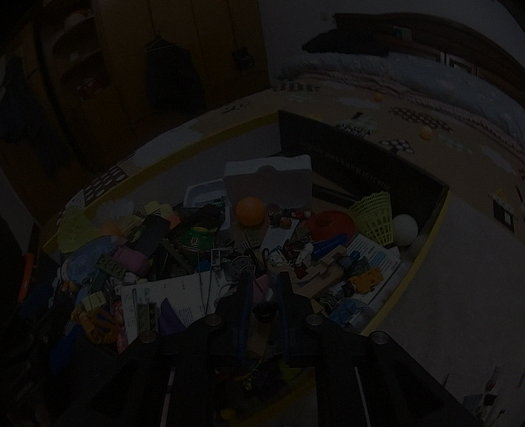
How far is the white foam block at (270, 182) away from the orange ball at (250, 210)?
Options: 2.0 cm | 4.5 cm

4.5 cm

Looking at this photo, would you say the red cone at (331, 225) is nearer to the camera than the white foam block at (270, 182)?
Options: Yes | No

Yes

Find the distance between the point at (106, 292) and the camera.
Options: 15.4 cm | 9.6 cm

15.4 cm

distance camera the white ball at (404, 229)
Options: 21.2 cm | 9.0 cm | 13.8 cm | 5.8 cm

21.2 cm

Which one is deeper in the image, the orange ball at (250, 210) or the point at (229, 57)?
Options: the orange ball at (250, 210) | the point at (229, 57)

the point at (229, 57)

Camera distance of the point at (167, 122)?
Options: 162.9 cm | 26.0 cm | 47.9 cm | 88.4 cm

162.9 cm

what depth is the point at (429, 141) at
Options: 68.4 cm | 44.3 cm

44.3 cm

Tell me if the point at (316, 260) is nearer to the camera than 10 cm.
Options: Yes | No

No

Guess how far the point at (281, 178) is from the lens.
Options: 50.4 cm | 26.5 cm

26.5 cm

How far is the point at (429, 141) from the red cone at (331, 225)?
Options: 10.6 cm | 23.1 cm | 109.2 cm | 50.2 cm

50.2 cm

